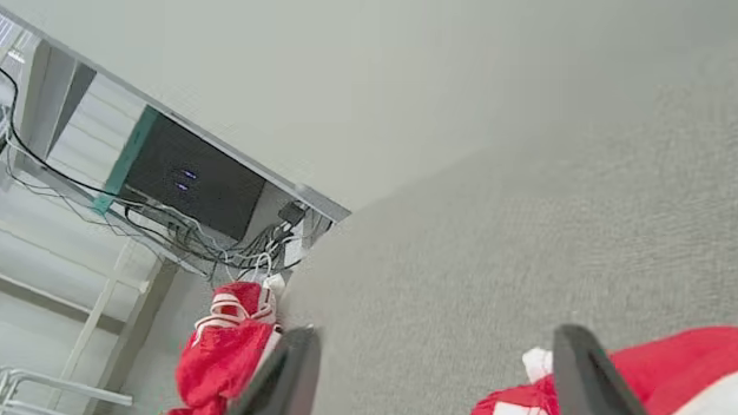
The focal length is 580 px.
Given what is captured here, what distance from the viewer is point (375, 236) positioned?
52.0cm

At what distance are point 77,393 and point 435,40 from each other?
231.7 cm

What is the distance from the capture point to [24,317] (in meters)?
2.592

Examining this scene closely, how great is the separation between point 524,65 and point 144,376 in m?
2.309

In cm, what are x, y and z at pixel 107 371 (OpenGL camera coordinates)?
(-119.0, -75.5, -268.8)

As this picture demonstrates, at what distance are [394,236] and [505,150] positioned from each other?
0.388 feet

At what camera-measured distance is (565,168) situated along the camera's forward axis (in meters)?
0.345

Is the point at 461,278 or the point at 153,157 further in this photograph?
the point at 153,157

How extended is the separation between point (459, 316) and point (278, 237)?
1.566 metres

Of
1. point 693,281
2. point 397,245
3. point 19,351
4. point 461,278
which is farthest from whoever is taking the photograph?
point 19,351

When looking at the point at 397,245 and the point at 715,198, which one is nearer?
the point at 715,198

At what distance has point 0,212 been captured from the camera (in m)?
2.583

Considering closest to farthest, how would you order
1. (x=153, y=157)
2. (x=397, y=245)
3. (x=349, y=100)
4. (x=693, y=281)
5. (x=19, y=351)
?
1. (x=693, y=281)
2. (x=397, y=245)
3. (x=349, y=100)
4. (x=153, y=157)
5. (x=19, y=351)

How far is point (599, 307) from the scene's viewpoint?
0.253m

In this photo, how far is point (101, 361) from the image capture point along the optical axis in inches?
107.44

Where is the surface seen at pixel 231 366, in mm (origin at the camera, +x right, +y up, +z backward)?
(-111, -129, -469)

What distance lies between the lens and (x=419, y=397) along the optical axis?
32.4 cm

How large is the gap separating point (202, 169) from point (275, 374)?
6.904 ft

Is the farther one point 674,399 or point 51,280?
point 51,280

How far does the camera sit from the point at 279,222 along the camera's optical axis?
1.907 meters

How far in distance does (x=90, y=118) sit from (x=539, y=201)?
9.123 feet

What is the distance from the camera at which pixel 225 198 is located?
2.137 meters

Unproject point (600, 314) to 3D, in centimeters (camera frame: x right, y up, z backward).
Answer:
(10.4, -4.7, -24.9)
